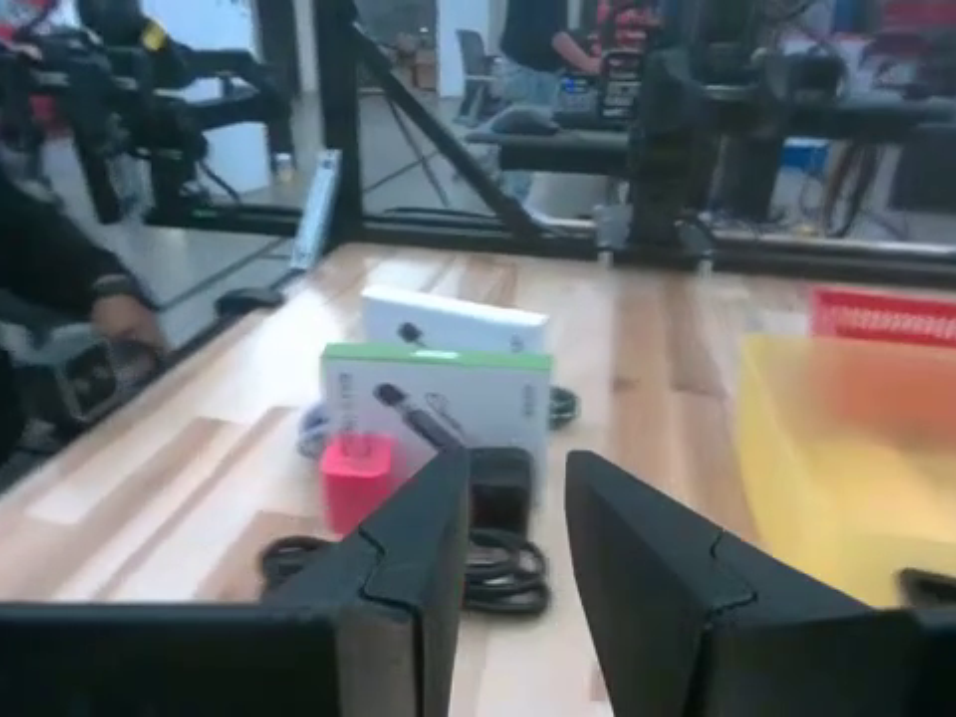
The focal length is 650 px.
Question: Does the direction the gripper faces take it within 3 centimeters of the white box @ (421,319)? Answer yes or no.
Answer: No

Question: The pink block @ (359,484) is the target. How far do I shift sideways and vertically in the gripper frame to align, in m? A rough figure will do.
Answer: Go 0.06 meters left and 0.11 meters down.

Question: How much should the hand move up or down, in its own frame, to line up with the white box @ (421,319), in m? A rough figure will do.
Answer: You'd move 0.06 meters down.

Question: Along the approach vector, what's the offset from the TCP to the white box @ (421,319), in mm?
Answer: Approximately 278 millimeters.

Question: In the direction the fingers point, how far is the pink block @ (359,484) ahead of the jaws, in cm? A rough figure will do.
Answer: I'd say 18 centimeters.

